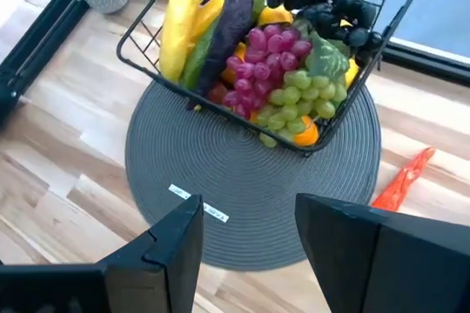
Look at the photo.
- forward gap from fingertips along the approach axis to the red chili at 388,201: 197 mm
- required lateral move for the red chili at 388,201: right
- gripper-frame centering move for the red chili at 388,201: right: 182 mm, then down: 110 mm
